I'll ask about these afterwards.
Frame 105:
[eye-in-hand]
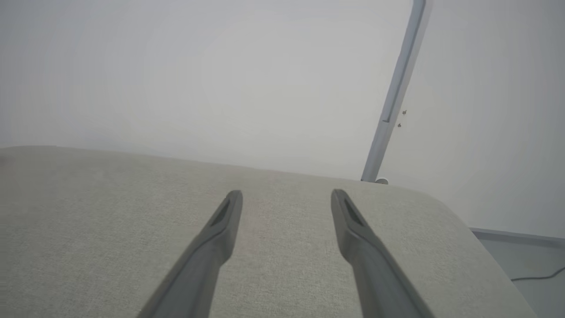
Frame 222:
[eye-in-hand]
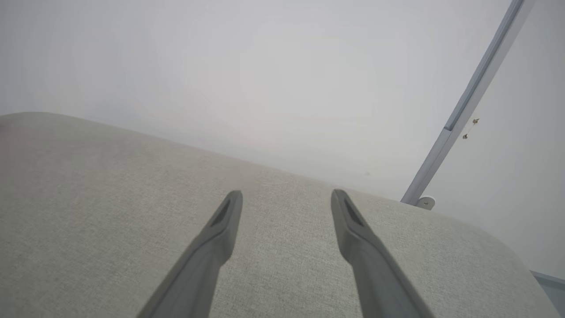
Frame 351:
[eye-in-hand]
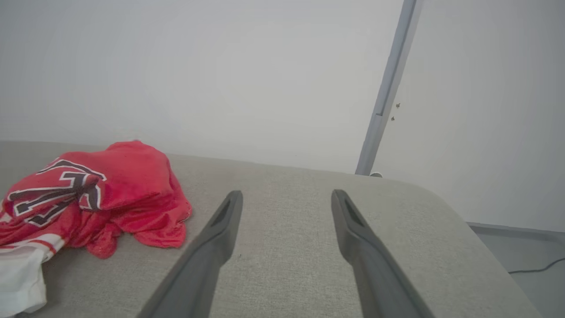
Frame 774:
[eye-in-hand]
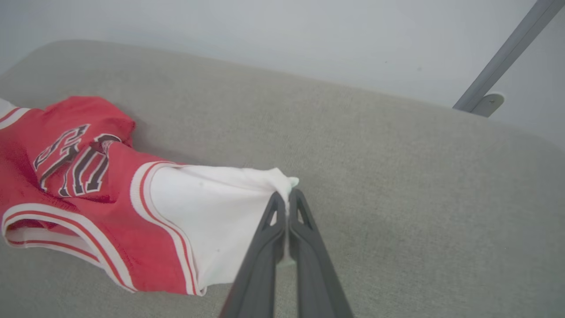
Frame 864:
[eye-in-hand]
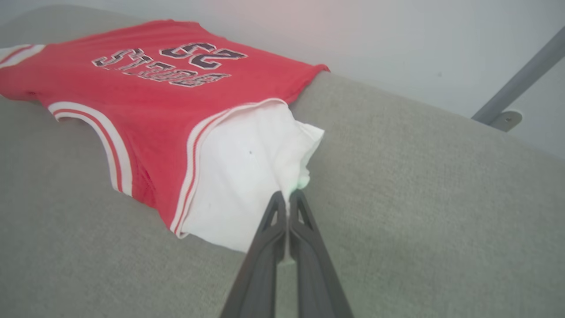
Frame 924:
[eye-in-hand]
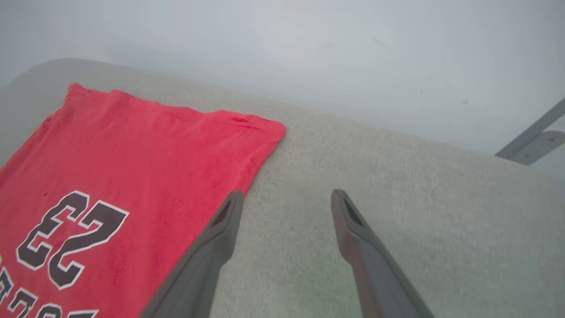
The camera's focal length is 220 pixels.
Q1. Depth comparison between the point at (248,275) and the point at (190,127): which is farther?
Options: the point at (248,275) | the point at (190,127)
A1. the point at (190,127)

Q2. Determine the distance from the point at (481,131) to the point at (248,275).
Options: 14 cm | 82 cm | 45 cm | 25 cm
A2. 45 cm

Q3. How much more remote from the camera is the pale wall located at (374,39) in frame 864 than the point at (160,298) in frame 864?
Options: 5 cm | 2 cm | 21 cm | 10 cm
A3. 21 cm

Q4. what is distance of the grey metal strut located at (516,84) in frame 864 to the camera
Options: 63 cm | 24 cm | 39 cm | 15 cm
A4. 39 cm

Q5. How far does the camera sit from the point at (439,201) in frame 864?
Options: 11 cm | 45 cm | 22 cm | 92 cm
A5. 22 cm

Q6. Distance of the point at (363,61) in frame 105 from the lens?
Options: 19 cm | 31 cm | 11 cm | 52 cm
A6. 52 cm

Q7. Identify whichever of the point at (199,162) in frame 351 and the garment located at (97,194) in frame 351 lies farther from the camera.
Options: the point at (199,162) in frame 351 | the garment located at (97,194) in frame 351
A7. the point at (199,162) in frame 351

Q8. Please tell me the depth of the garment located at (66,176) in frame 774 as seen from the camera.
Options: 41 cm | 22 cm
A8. 22 cm

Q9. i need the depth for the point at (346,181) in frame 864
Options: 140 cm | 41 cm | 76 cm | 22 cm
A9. 22 cm

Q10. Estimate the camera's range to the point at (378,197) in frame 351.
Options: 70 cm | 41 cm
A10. 41 cm

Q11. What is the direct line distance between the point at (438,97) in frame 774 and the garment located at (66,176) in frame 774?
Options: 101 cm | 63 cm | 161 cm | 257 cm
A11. 63 cm

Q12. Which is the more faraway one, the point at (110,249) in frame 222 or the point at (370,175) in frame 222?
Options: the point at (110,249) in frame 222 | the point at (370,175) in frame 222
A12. the point at (370,175) in frame 222

